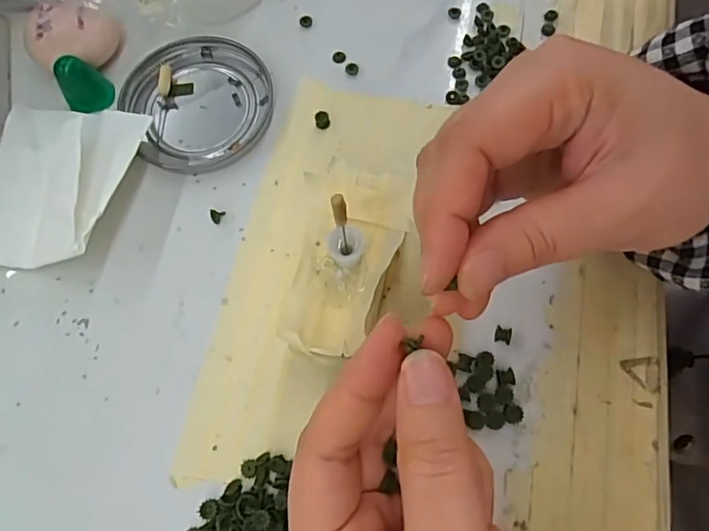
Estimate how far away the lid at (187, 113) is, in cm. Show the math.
Endpoints: (116, 104), (273, 104)
Real span ~ 8.3 cm
Apparent span = 273 - 116 = 157 px
Focal length ~ 550 px
Distance from the camera = focal length * real span / apparent span = 550 * 8.3 / 157 = 29.1 cm
